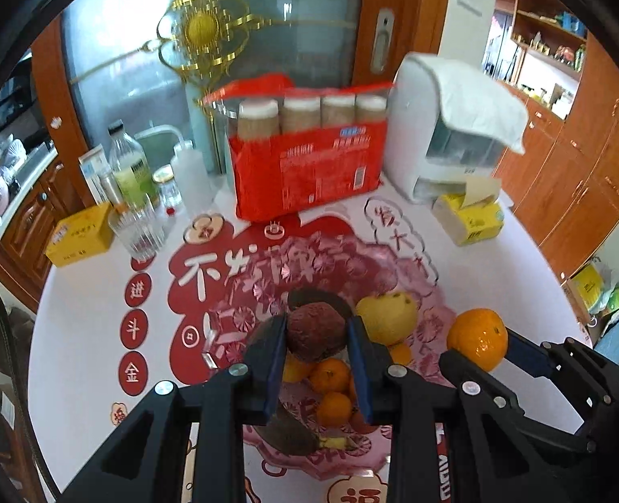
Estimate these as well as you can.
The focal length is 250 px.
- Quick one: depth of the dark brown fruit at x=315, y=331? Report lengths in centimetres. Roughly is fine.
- It's 11 cm away.
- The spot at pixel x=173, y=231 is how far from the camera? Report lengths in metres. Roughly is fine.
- About 0.40 m.
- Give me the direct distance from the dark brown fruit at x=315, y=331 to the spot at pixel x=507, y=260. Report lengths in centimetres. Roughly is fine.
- approx 50 cm
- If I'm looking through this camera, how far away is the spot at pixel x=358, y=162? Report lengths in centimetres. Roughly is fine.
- Roughly 41 cm from the viewpoint.
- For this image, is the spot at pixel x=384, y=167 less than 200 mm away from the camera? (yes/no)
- No
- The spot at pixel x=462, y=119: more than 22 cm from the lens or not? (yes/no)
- Yes
